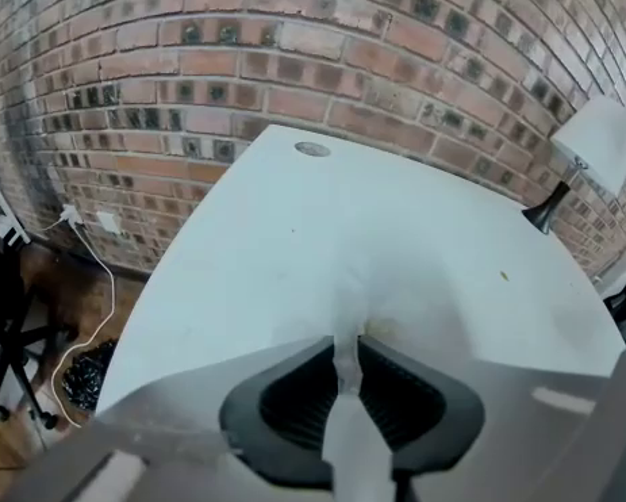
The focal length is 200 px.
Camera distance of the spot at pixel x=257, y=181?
21.8 cm

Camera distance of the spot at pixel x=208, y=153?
42.0 cm

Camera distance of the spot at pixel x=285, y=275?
14.8 cm

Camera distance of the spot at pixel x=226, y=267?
14.3 cm

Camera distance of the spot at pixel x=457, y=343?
12.9 cm

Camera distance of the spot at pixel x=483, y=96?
26.4 cm

